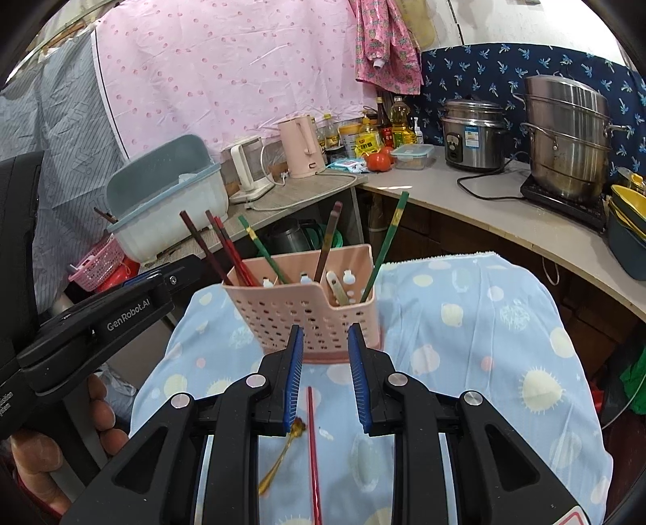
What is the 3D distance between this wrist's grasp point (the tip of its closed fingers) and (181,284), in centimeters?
9.9

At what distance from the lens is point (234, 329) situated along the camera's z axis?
436 mm

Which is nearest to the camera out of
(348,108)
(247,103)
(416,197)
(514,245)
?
(514,245)

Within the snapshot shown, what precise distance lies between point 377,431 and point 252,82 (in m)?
1.107

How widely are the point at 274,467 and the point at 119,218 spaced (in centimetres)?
85.6

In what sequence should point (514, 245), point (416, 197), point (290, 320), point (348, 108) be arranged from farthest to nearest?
point (348, 108), point (416, 197), point (514, 245), point (290, 320)

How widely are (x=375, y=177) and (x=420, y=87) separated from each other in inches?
25.48

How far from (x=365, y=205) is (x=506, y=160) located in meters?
0.680

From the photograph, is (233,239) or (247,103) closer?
(233,239)

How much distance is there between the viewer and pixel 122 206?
64.4 centimetres

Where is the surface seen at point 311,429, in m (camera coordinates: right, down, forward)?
(-0.016, 0.194, 0.266)

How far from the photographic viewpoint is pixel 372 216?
992 millimetres

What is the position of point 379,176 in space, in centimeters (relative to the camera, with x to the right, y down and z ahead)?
(19.6, -34.3, 83.9)

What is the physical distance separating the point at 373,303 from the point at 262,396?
8.62 inches

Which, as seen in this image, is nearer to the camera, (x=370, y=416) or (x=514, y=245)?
(x=370, y=416)

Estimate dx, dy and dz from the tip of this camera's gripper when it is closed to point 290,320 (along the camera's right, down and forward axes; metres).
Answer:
(-0.043, 0.023, 0.171)

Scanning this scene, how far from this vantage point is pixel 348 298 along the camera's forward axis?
1.111 ft

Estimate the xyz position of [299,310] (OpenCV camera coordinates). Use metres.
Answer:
(-0.029, 0.045, 0.286)

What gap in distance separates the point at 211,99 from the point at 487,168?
40.70 inches

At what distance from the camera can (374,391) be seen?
0.247ft

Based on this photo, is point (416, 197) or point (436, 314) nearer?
point (436, 314)

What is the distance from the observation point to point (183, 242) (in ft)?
2.316

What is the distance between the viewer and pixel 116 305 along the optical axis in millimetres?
72

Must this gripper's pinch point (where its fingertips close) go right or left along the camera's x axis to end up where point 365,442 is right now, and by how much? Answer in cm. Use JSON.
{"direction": "right", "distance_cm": 4.6}

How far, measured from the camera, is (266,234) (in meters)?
0.900

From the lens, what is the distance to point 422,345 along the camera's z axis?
1.053 ft

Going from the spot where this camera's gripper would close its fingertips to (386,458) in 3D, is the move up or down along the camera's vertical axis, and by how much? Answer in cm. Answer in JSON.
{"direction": "down", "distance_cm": 17.0}
